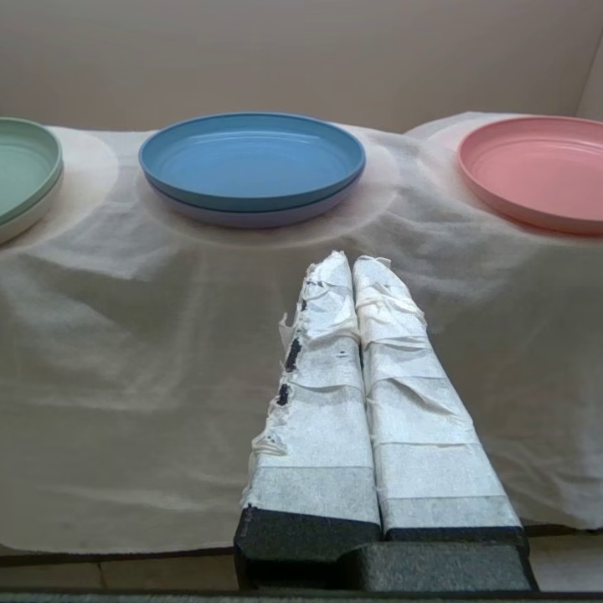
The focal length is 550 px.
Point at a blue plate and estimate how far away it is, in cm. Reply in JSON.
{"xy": [235, 162], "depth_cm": 49.2}
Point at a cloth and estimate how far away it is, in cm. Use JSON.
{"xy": [46, 373], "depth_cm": 40.8}
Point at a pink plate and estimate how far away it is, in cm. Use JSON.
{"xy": [578, 177], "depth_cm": 49.7}
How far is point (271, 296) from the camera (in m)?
0.417
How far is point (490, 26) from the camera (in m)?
0.629
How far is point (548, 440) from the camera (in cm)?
49.1
